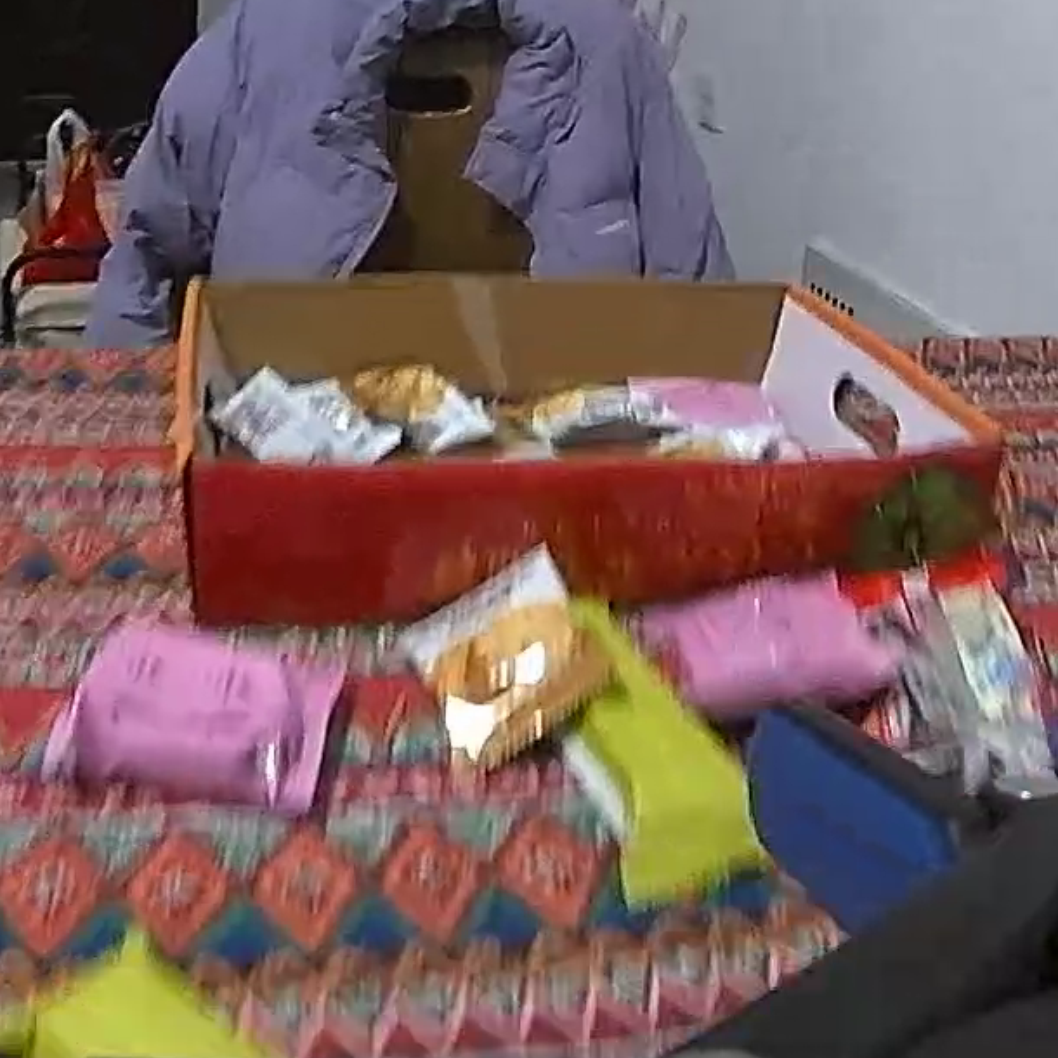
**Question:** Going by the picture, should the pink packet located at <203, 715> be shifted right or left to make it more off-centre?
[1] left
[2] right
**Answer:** [1]

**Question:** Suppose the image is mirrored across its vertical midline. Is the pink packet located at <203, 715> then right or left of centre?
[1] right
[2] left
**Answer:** [1]

